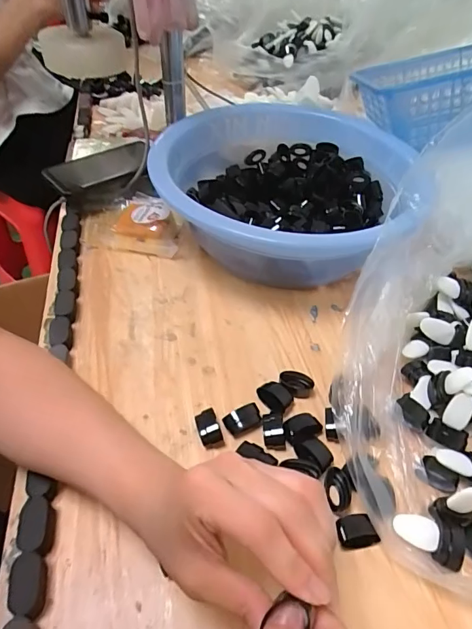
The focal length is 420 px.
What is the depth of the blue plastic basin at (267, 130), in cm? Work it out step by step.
Endpoints: (146, 160), (414, 159)
Real span ≈ 35.2 cm
Apparent span = √((414 - 146)² + (160 - 159)²) = 268 px
Distance = focal length × real span / apparent span = 420 × 35.2 / 268 = 55.2 cm
